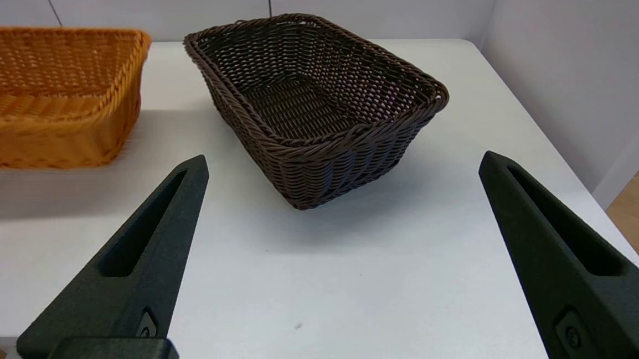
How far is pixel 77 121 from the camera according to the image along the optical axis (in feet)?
1.058

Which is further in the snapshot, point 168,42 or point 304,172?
point 168,42

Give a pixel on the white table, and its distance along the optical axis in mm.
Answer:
(298, 277), 304 mm

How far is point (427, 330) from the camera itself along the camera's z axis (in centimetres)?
26.9

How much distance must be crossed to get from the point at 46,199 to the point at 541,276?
449 mm

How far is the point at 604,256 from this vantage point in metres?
0.084

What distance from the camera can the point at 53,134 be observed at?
319mm

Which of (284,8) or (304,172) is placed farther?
(284,8)

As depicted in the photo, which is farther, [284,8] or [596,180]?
[284,8]

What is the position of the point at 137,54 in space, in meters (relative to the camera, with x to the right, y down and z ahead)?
(-0.215, -0.148, 0.415)

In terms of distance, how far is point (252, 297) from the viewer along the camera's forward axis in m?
0.289

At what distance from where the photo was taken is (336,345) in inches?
10.28

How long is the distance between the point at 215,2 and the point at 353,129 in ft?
1.628

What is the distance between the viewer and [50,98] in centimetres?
49.5

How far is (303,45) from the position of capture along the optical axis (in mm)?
521

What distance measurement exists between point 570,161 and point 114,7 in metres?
0.785

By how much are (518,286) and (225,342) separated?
0.782ft

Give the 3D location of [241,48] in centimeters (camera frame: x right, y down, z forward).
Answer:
(-10.9, -18.3, 49.4)
